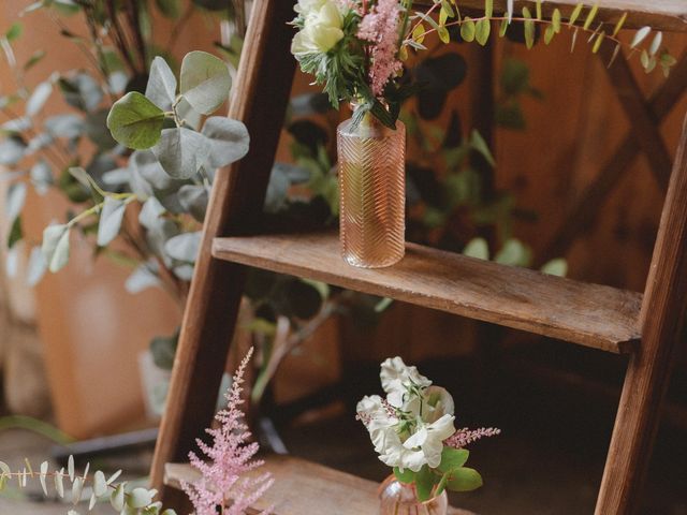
In the real world, the longest dimension of the amber glass vase @ (371, 192) is about 136 mm.
To grasp the amber glass vase @ (371, 192), the gripper must open about 57 mm.
